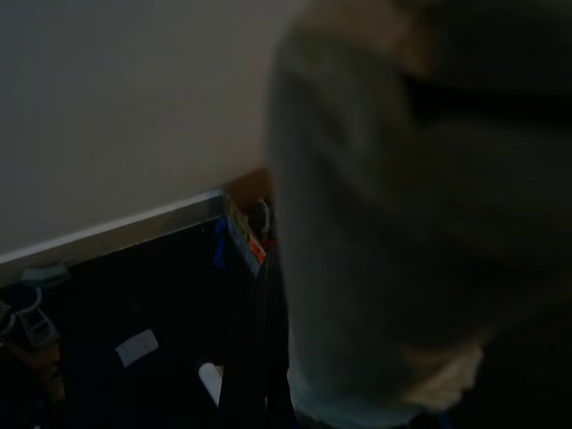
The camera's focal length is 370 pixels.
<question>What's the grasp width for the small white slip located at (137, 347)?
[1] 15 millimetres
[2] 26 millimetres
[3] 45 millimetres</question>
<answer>[3] 45 millimetres</answer>
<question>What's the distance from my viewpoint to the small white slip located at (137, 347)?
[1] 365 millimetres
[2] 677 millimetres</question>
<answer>[2] 677 millimetres</answer>
